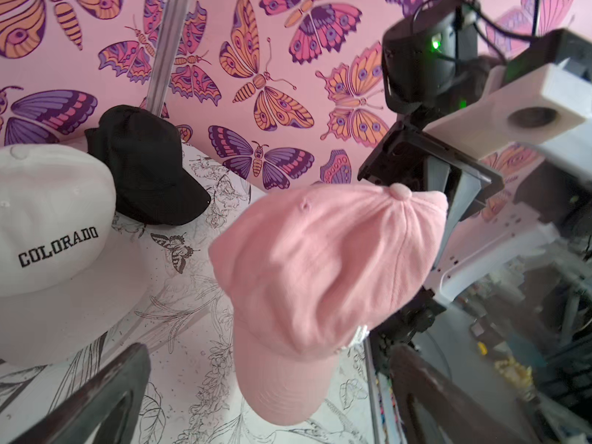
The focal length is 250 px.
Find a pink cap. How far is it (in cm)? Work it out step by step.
Position in the image: (323, 258)
Edge pixels: (243, 212), (376, 326)
Size in the image = √((376 - 243)² + (326 - 212)²) = 175 px
Actual size ≈ 11.7 cm
Depth = focal length × actual size / size in the image = 250 × 11.7 / 175 = 16.7 cm
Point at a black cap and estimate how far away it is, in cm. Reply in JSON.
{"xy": [133, 142], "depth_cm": 39.9}
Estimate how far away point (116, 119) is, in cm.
40.1
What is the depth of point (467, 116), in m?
0.177
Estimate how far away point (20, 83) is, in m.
0.398
